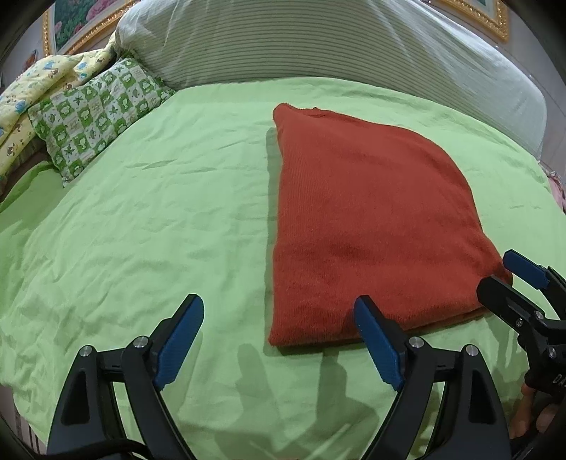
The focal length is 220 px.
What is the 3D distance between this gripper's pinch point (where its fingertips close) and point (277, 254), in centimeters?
2.8

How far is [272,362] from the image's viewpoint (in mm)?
127

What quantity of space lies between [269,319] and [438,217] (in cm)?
16.5

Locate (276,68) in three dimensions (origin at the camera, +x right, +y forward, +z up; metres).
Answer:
(-0.004, 0.358, 0.353)

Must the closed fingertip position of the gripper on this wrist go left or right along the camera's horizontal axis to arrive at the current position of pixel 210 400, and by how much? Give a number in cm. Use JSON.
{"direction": "left", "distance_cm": 4.4}

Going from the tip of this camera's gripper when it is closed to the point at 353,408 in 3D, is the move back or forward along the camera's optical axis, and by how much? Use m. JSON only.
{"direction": "back", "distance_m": 0.028}

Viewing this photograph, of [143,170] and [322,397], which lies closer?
[322,397]

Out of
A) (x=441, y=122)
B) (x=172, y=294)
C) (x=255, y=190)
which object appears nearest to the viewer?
(x=172, y=294)

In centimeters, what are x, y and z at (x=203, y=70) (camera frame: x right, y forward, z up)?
(-16.9, 36.6, 37.9)

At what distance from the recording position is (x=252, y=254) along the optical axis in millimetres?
181

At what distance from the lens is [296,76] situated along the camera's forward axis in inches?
14.37

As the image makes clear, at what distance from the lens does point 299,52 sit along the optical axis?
320 millimetres

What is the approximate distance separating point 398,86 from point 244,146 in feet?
1.218

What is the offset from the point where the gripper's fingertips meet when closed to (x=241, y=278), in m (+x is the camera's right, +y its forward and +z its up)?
(-0.028, 0.037, 0.003)

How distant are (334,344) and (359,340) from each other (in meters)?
0.018

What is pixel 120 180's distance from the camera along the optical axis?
0.819ft

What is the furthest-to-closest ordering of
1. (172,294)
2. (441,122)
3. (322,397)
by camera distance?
1. (441,122)
2. (172,294)
3. (322,397)

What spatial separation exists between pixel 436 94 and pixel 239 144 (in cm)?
45.9

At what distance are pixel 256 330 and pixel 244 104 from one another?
0.360 metres

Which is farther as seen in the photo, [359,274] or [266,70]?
[266,70]

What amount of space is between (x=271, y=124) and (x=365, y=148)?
6.51 inches

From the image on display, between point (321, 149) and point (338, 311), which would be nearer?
point (338, 311)

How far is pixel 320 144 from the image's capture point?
19.1 cm

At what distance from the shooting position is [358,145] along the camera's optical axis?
0.655ft

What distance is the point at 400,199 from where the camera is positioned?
0.163 m

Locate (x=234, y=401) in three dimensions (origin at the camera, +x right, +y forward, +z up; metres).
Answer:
(-0.029, 0.109, -0.105)

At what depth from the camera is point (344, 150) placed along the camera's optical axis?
0.191 metres
